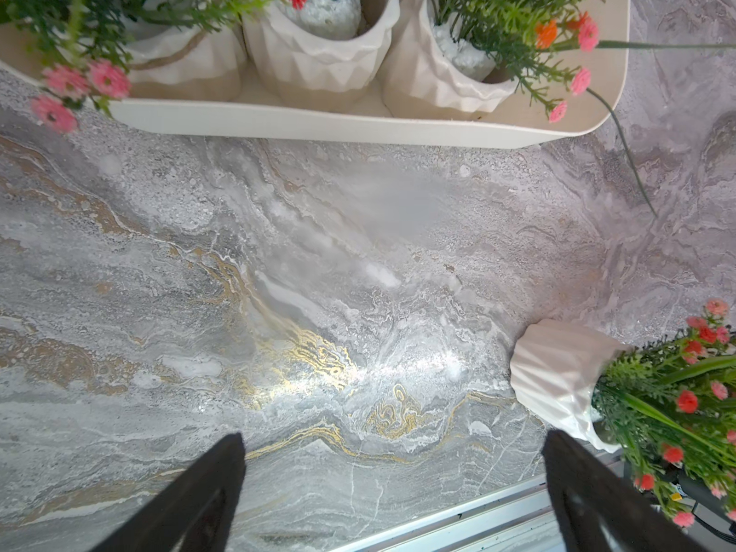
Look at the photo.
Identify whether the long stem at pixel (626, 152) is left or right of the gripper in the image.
Looks like right.

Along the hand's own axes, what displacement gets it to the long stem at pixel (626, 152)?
It's 24.8 cm right, 4.5 cm up and 28.7 cm forward.

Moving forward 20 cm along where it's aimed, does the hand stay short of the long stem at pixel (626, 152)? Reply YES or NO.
YES

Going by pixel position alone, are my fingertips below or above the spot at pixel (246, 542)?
In the picture, the fingertips are above the spot at pixel (246, 542).

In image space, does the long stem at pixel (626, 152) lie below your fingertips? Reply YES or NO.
NO.

